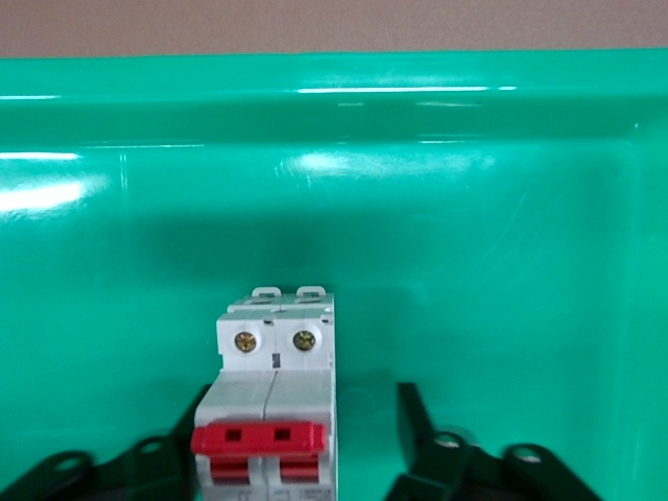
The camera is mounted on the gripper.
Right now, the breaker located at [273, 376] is 4.7 centimetres from the gripper tips.
